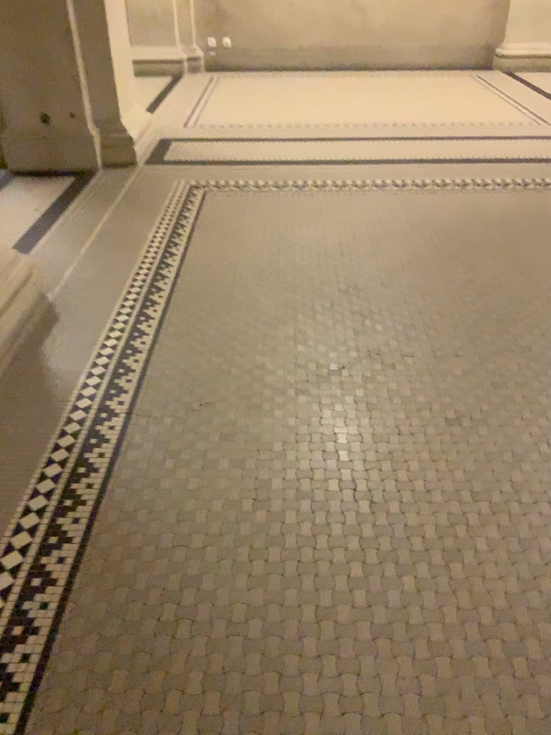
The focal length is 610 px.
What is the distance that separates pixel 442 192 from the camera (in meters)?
3.76

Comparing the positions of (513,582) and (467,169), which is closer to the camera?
(513,582)

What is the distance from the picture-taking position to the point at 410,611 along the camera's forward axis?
1362mm

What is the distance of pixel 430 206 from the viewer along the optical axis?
11.6 feet

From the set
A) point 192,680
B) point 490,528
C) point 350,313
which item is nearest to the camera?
point 192,680

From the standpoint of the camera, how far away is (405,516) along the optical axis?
5.22 feet

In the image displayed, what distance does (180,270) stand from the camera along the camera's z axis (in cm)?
284

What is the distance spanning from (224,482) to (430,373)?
0.87 m

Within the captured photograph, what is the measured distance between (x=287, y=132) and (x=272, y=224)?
74.2 inches

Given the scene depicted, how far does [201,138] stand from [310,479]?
12.3ft

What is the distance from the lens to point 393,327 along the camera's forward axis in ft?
7.87

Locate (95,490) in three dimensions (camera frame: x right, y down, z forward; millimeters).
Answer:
(-497, 364, 1681)

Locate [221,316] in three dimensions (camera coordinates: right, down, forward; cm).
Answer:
(-22, -18, 249)

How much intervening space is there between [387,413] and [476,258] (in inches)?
52.2

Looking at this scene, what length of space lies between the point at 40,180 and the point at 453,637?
3.76 meters

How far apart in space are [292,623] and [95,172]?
3.59m

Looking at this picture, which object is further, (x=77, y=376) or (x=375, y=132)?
(x=375, y=132)

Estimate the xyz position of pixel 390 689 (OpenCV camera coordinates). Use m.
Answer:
(0.23, 0.66, 1.22)

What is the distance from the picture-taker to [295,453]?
180 centimetres

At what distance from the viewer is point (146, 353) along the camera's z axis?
7.42 ft

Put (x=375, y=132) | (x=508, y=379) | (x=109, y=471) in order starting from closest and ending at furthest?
(x=109, y=471)
(x=508, y=379)
(x=375, y=132)

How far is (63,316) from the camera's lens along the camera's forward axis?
2490 millimetres

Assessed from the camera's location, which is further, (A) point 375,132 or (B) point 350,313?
(A) point 375,132
